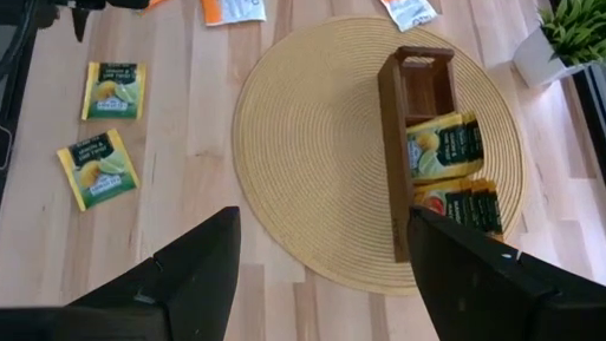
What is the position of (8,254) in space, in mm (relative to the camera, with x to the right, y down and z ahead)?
(-296, 84, 379)

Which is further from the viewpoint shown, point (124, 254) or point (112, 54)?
point (112, 54)

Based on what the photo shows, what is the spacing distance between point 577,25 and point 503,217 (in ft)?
0.777

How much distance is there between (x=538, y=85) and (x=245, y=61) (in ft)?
1.317

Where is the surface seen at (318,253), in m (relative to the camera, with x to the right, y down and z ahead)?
(0.016, 0.090, 0.425)

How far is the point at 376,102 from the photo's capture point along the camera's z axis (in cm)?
49.3

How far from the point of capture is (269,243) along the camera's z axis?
42.2 cm

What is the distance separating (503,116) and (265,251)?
0.362m

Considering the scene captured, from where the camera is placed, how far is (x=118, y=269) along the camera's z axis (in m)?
0.391

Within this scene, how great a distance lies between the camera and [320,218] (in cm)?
43.7

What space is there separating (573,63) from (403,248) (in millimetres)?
299

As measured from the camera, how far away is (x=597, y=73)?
1.770 feet

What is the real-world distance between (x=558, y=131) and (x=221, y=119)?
0.447 m

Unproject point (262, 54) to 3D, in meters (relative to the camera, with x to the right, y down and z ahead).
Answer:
(-0.052, -0.149, 0.489)

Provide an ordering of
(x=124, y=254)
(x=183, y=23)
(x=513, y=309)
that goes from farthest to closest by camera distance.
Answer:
(x=183, y=23), (x=124, y=254), (x=513, y=309)

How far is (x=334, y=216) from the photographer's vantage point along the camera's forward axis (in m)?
0.440

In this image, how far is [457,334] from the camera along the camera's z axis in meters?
0.085

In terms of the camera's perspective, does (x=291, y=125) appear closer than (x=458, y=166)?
No

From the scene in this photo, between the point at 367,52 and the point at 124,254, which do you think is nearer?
the point at 124,254

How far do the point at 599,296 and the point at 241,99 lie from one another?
1.426 ft

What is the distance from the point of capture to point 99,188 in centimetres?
40.7

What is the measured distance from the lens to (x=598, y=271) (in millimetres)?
470

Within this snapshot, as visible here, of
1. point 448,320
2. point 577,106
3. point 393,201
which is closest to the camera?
point 448,320
